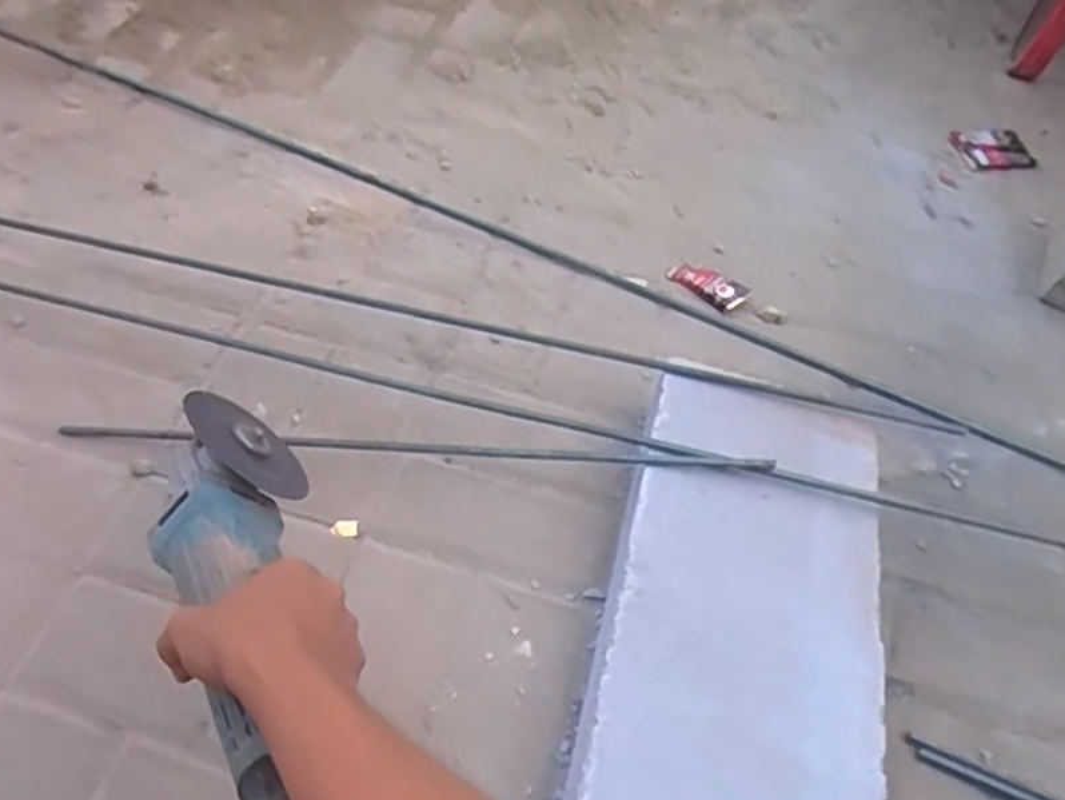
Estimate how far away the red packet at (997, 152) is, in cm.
110.7
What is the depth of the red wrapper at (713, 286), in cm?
91.3
